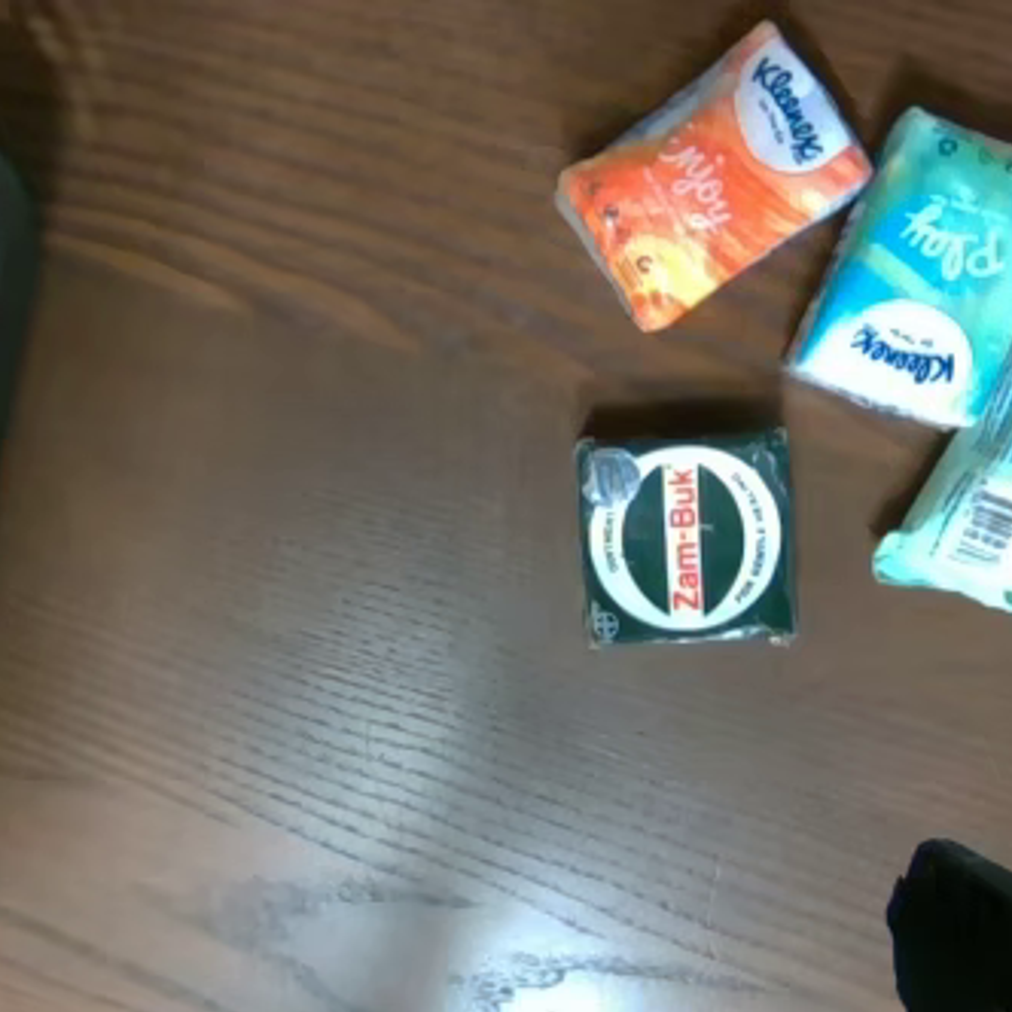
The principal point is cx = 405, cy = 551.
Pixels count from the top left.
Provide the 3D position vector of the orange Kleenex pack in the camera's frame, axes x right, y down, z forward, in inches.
(3.6, -4.1, 10.6)

